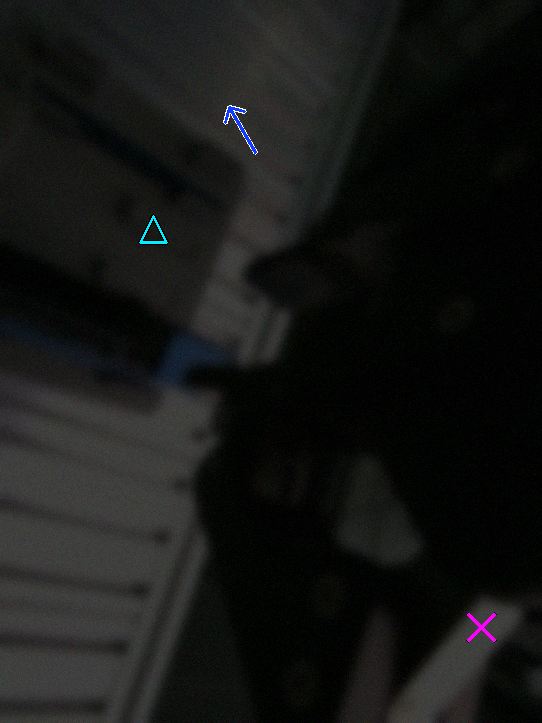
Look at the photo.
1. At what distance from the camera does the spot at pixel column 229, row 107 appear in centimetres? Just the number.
35.6
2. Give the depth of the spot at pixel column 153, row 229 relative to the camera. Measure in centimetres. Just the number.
31.0
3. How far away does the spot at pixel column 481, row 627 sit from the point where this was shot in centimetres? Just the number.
6.2
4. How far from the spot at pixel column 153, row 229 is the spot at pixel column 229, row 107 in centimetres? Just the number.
13.0
